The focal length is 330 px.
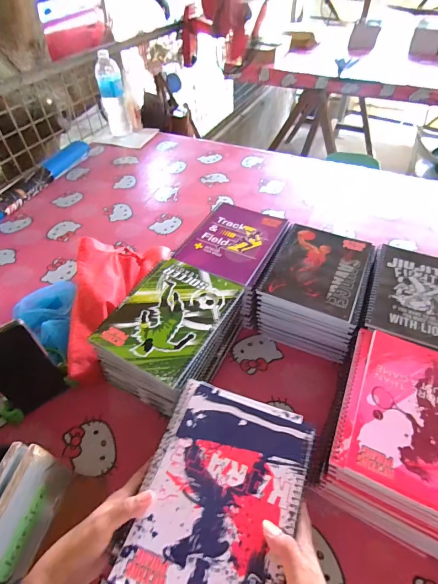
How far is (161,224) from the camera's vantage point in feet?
2.741

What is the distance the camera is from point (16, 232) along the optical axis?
830mm

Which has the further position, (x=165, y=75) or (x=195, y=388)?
(x=165, y=75)

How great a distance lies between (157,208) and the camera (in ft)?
2.896

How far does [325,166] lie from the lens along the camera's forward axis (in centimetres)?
102.1

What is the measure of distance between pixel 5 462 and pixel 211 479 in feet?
0.746

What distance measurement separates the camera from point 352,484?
1.194ft

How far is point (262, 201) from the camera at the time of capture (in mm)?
898

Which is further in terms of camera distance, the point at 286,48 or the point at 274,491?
the point at 286,48

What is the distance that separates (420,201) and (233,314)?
689 mm

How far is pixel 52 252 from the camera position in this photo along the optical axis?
2.536ft

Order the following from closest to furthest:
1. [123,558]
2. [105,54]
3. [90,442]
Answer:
[123,558], [90,442], [105,54]

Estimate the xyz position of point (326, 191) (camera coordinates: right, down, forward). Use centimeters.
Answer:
(30.9, -28.9, 93.8)

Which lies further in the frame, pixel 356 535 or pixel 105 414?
pixel 105 414

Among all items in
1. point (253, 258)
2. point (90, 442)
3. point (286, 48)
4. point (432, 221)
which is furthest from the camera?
point (286, 48)

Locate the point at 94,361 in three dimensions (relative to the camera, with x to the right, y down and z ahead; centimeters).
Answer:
(-19.6, 11.0, 51.4)

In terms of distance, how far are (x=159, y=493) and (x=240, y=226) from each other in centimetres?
46.3

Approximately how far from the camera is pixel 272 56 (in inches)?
73.15

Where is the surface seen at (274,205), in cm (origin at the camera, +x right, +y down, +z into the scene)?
(15.1, -23.3, 88.1)

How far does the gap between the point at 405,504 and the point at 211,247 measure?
0.451m

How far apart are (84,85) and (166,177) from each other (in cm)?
46.8

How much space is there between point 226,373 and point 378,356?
23.5 cm

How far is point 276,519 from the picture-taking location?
322 millimetres
